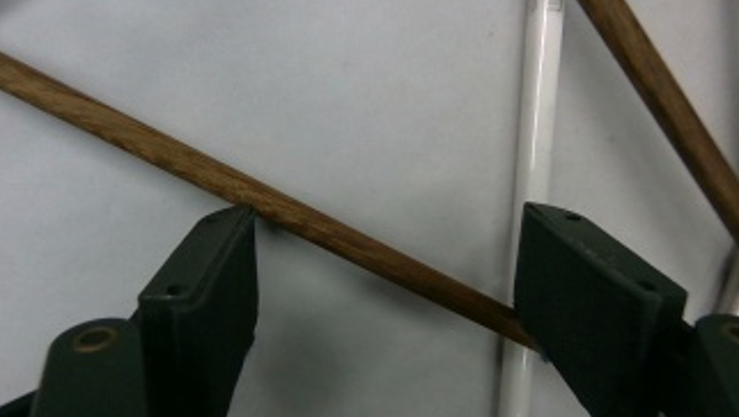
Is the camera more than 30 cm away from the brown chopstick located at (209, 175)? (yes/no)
no
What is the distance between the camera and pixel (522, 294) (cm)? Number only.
9.4
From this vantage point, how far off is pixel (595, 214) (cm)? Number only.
12.2
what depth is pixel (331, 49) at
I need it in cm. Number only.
11.4
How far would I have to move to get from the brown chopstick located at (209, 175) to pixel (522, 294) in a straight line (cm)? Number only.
6.8
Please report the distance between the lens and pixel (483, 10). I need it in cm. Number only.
11.8
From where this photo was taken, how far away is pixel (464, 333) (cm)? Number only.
11.7
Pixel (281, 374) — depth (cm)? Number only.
11.1
